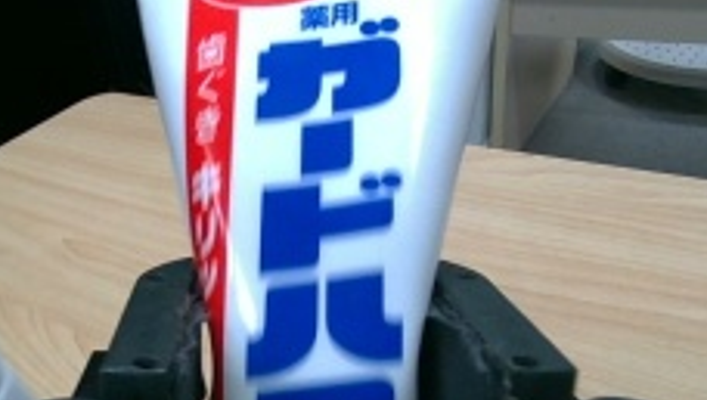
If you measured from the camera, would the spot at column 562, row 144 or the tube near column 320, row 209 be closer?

tube near column 320, row 209

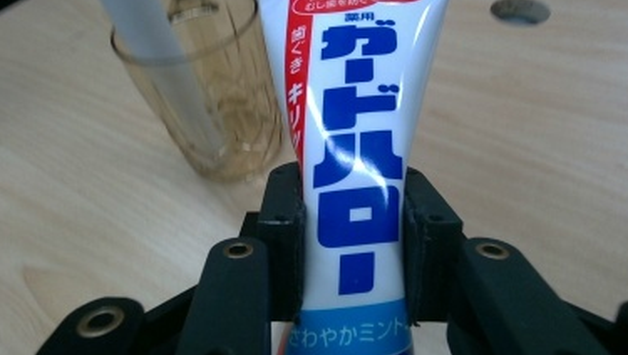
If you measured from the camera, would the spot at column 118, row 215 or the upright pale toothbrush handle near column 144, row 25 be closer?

upright pale toothbrush handle near column 144, row 25

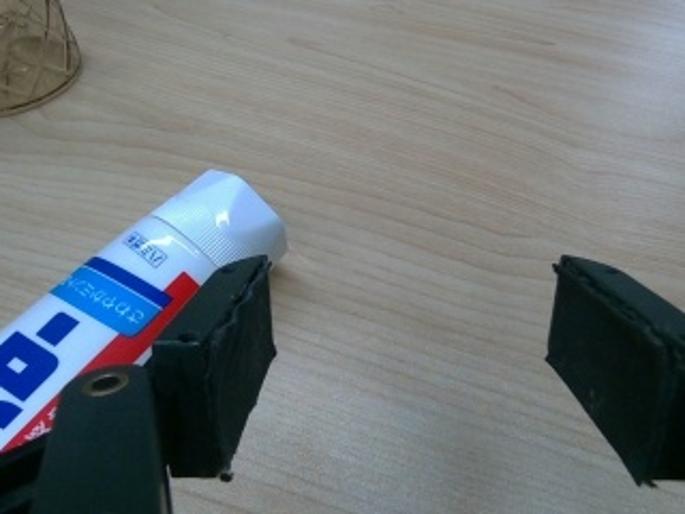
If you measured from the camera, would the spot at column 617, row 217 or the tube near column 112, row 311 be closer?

tube near column 112, row 311

